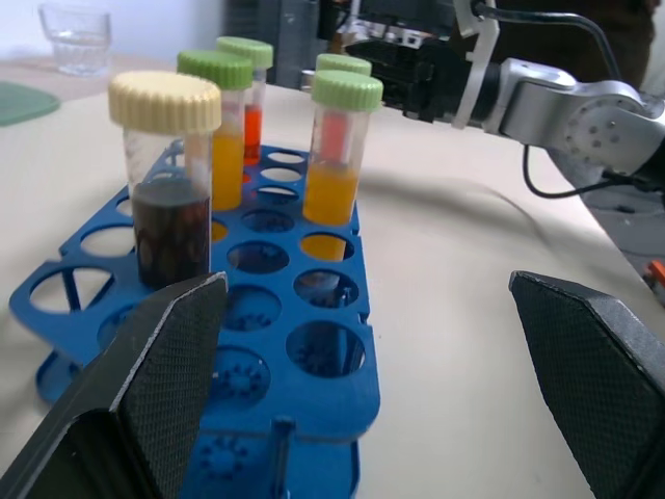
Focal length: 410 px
Is the separation between pixel (601,301) and the camera under 1.3in? Write 1 for yes and 0 for no.
0

What's the depth to pixel (144,316)? Tell me briefly.
Its depth is about 2.8in.

distance camera pixel (362,323)
Tell me briefly.
About 6.3in from the camera.

Please tell me the depth of pixel (396,484) as seen from the camera. Tell me briefly.
It's 6.2in away.

Is pixel (276,345) or pixel (297,208) the nearer one? Tell me briefly.
Pixel (276,345) is closer.

Is the separation between pixel (155,301) and the camera under 1in? Write 1 for yes and 0 for no.
0

